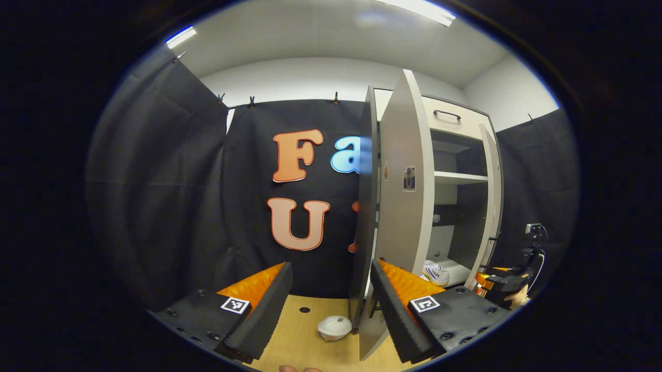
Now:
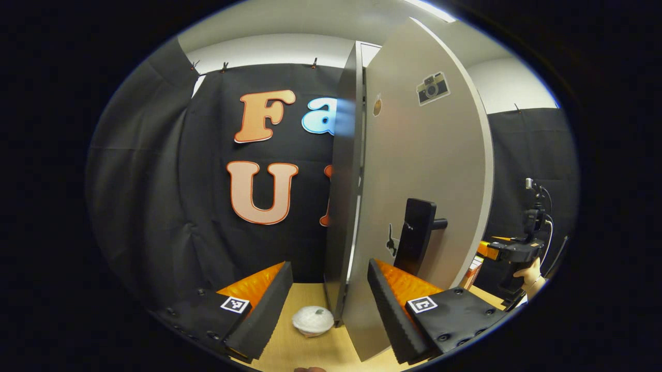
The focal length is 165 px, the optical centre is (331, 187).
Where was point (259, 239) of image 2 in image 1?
[295, 263]
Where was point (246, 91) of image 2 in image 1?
[277, 129]
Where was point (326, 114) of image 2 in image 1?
[351, 153]
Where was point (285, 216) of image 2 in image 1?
[319, 244]
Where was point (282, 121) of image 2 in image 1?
[313, 162]
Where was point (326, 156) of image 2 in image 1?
[353, 194]
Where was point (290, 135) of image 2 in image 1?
[321, 175]
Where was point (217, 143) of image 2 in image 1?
[256, 178]
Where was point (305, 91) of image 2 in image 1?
[331, 130]
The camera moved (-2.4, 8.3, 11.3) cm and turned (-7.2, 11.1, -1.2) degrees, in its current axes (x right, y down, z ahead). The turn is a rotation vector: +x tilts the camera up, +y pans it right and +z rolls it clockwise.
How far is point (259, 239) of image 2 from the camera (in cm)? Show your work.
In image 1: (295, 263)
Lens distortion: too large to triangulate
Depth by eye ≈ 69.6 cm
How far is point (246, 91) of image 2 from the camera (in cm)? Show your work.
In image 1: (277, 129)
Lens distortion: too large to triangulate
Depth by eye ≈ 61.6 cm
